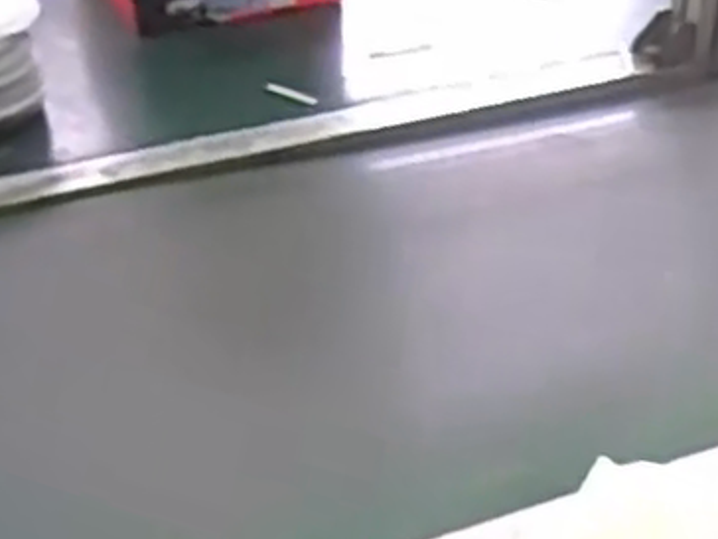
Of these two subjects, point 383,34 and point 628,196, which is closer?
point 628,196

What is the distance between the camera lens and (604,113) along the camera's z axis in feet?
3.388

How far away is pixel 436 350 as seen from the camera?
928mm

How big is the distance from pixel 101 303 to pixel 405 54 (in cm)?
31.5

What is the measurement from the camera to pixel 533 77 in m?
1.042

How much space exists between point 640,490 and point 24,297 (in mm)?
454

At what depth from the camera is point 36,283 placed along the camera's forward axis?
0.918 meters

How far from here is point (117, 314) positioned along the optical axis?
0.924m

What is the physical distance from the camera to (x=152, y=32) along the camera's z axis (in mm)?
1103

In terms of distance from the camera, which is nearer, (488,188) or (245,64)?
(488,188)

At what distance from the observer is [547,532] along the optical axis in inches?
24.88

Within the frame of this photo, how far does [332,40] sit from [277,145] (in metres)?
0.217

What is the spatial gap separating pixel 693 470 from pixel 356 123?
427 mm

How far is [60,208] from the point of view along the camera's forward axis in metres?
0.924

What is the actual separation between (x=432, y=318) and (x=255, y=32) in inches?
13.67

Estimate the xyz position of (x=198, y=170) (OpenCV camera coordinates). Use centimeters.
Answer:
(-11.2, -6.9, 94.5)

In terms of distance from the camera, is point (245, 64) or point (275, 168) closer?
point (275, 168)

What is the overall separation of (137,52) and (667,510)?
63.6 cm

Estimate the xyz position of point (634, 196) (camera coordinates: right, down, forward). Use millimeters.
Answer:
(187, -50, 918)

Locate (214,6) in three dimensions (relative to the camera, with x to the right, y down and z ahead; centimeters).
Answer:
(-11.9, -21.6, 111.3)

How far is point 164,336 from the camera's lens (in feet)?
3.045
